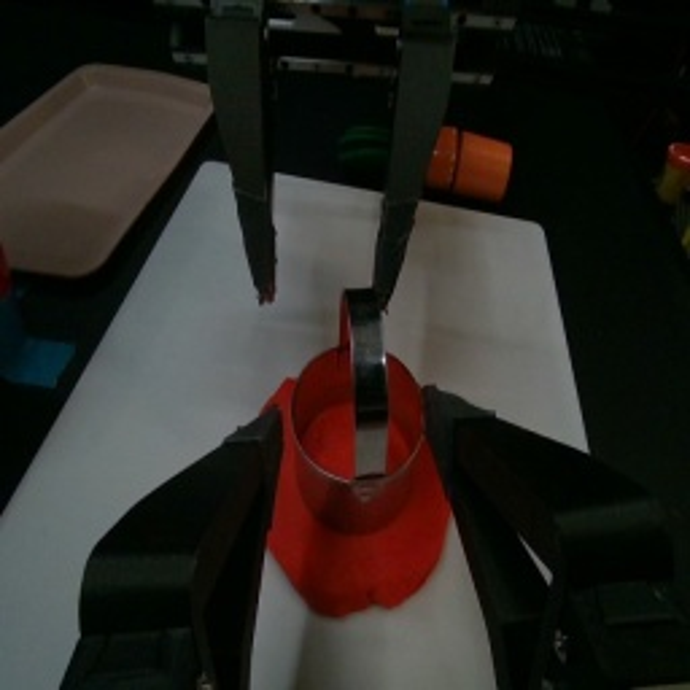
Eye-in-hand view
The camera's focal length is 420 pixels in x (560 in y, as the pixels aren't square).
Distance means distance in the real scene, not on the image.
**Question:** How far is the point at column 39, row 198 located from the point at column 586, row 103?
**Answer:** 500mm.

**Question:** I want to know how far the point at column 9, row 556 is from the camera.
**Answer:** 181mm.

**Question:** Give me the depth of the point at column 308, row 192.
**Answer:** 327mm.

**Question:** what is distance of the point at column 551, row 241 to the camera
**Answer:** 315mm.

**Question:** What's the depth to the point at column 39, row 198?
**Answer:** 308mm.

